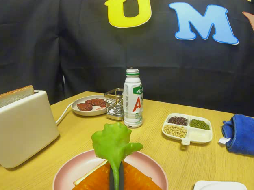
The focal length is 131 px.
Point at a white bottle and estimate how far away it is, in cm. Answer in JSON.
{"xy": [133, 99], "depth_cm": 37.8}
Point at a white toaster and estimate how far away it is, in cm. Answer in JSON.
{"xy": [20, 131], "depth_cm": 24.3}
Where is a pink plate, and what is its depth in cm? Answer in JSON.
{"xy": [68, 174], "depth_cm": 22.3}
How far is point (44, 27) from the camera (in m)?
0.648
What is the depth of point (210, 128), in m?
0.319
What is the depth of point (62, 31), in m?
0.746
